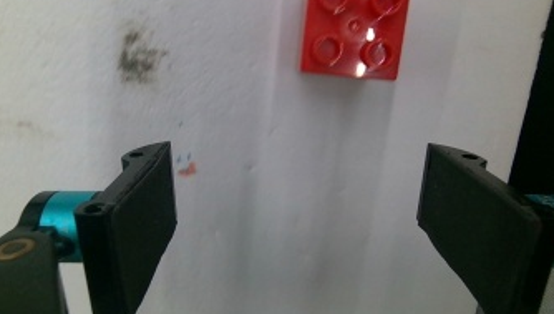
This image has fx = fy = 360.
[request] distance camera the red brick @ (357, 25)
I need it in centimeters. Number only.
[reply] 11.4
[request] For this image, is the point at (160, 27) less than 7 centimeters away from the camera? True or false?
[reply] false
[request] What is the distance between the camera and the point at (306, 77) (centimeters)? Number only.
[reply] 15.4
